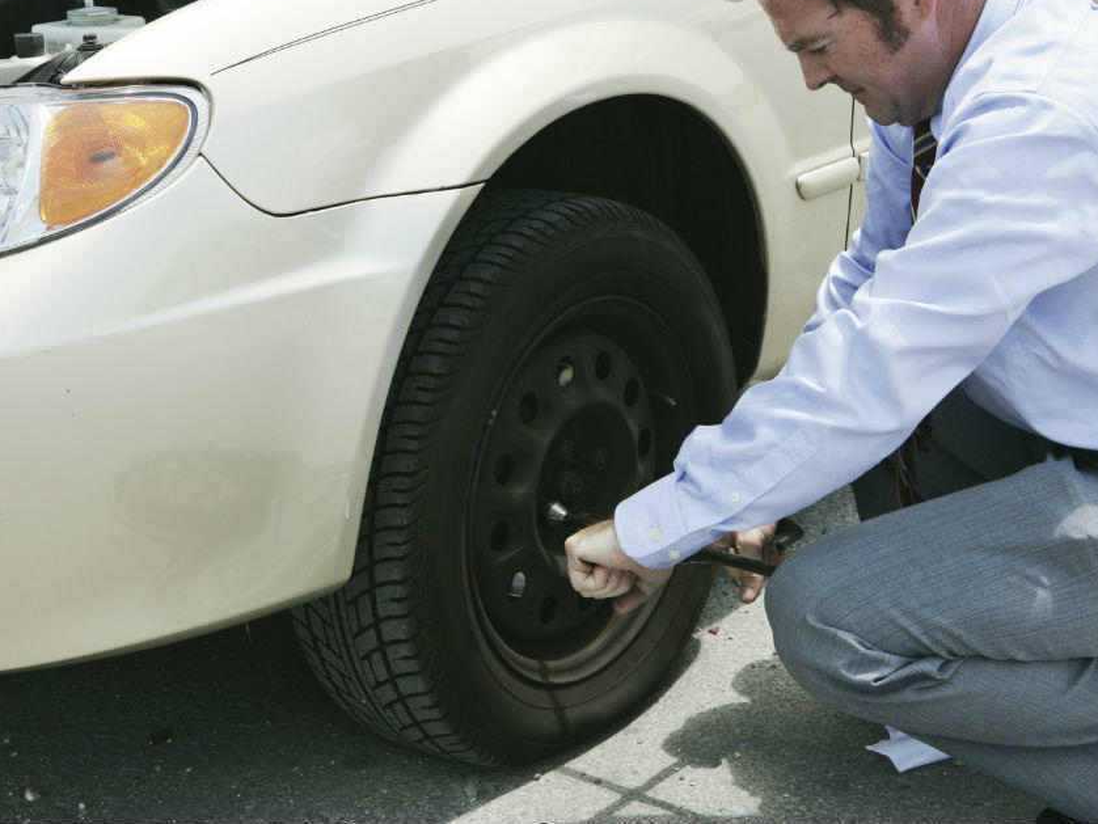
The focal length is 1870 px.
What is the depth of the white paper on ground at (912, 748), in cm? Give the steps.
Opposite edges: (866, 746), (948, 758)
Real span ≈ 11.0 cm
Span in pixels = sqrt((948 - 866)^2 + (758 - 746)^2) = 83 px
Distance from the camera = focal length * real span / span in pixels = 1870 * 11.0 / 83 = 247.8 cm
